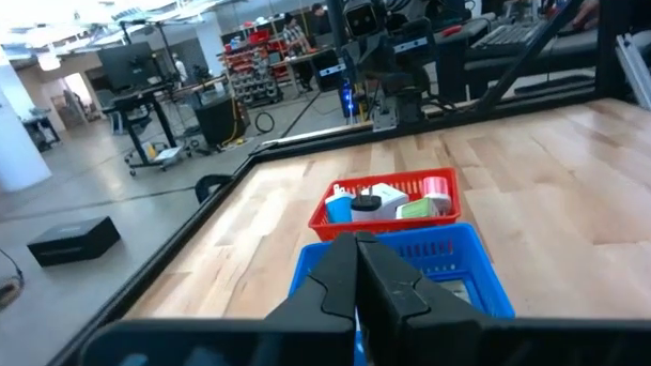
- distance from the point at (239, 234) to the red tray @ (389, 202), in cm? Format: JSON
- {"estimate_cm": 24.6}
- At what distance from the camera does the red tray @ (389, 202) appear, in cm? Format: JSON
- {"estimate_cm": 36.9}
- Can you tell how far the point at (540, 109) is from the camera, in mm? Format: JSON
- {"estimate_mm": 670}
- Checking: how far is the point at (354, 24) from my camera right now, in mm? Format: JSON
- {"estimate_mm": 528}
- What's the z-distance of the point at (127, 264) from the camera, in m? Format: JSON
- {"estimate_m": 2.360}
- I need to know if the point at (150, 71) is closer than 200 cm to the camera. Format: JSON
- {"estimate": false}
